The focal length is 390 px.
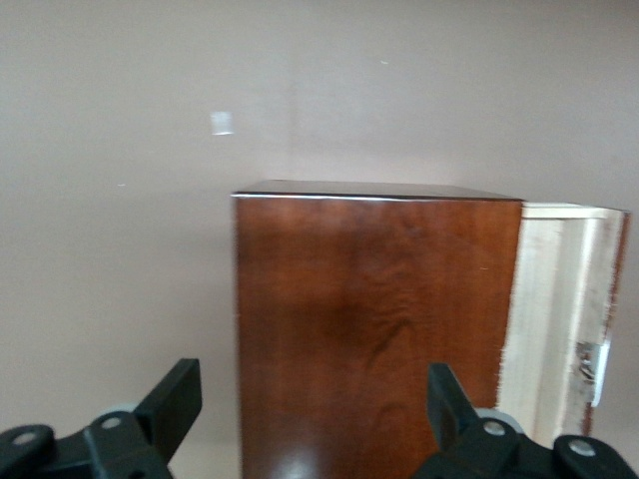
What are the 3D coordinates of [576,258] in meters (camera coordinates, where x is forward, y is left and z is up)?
(0.419, -0.278, -0.017)

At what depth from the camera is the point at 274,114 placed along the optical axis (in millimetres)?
523

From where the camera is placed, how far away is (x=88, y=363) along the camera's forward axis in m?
0.595

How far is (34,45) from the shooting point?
50.3 centimetres

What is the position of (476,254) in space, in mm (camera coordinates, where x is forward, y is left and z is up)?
(347, -139, -10)

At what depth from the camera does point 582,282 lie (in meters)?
0.416

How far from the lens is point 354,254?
13.59 inches

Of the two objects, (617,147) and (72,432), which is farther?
(72,432)

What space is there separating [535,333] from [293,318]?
31.0 cm

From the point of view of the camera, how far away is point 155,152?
53.2cm

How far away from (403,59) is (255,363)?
0.423 m

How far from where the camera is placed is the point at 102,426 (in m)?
0.107

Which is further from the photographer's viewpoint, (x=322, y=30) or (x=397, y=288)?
(x=322, y=30)

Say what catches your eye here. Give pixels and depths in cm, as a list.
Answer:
- box [370,329]: 36.1 cm

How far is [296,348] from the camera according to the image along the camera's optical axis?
1.192 feet

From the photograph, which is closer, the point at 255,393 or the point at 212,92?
the point at 255,393

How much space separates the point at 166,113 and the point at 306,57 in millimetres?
203

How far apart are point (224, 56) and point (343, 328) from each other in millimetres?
389
